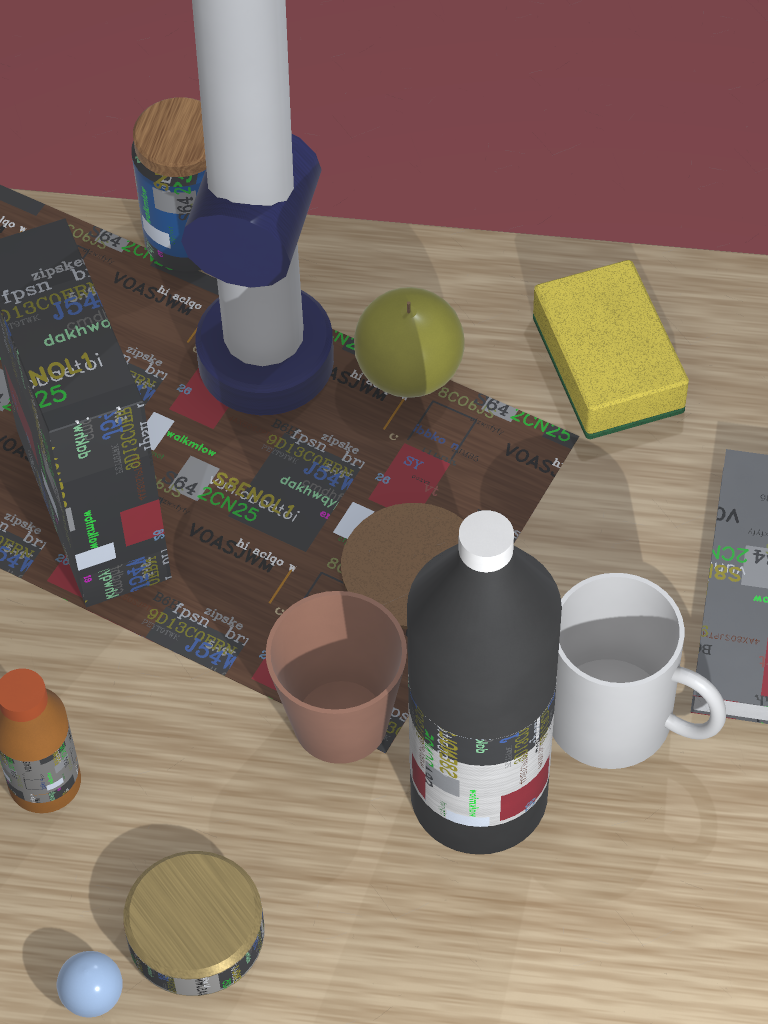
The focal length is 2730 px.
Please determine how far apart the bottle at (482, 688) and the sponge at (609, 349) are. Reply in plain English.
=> ~0.42 m
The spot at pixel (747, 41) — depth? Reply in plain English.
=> Approximately 2.93 m.
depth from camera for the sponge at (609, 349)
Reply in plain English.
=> I'd estimate 1.89 m.
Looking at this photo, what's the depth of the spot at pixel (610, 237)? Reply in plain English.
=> Roughly 2.79 m from the viewpoint.
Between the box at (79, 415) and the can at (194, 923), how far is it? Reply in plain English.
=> 0.32 m or so.
